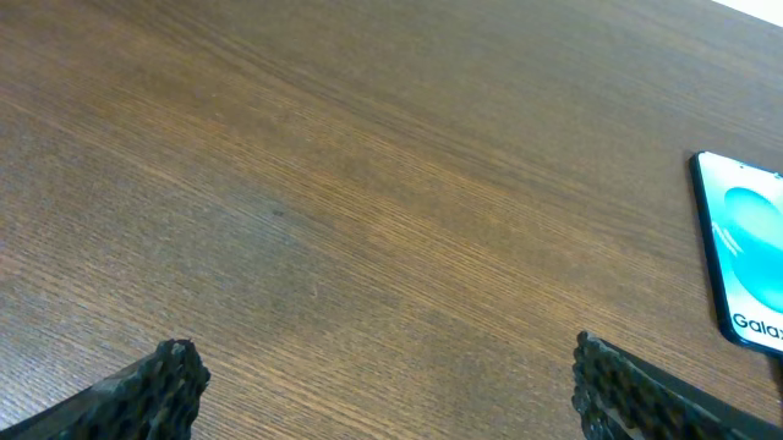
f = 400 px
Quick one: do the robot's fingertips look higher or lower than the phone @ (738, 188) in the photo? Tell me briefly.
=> In the photo, the robot's fingertips appear lower than the phone @ (738, 188).
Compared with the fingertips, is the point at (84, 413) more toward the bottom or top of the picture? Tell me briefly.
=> The point at (84, 413) is closer to the bottom edge than the fingertips.
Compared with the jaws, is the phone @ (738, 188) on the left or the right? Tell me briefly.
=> Should be right.
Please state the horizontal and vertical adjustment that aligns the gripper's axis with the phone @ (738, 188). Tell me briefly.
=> The gripper should go 25.9 centimeters right and 3.6 centimeters down.
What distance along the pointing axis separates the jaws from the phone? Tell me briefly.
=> Approximately 20.4 centimeters.
